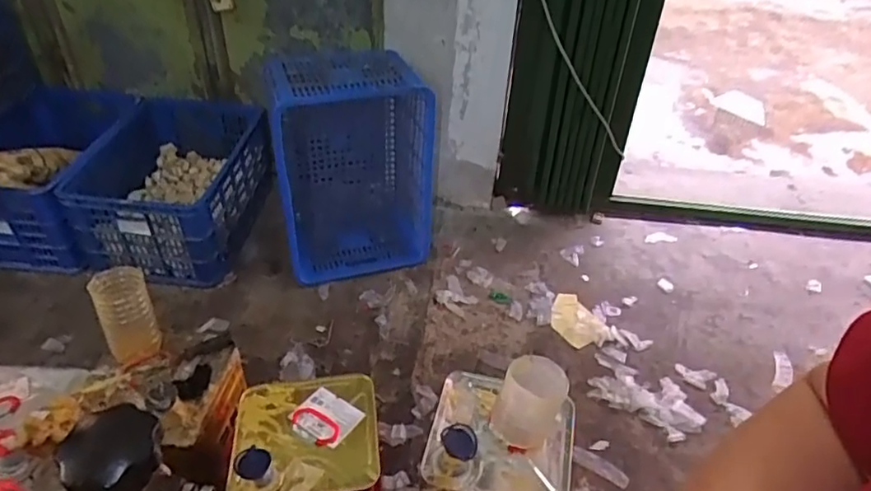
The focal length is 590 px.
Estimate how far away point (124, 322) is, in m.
1.040
